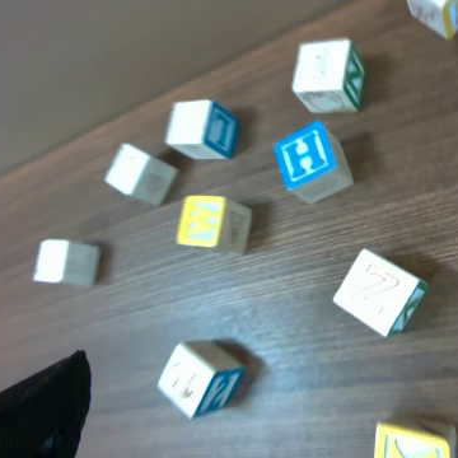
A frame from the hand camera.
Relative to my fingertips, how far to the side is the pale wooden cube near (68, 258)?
16.2 cm to the left
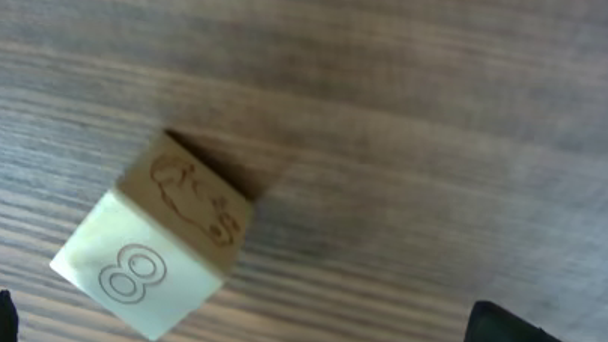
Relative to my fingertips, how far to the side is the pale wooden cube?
2.0 cm to the left
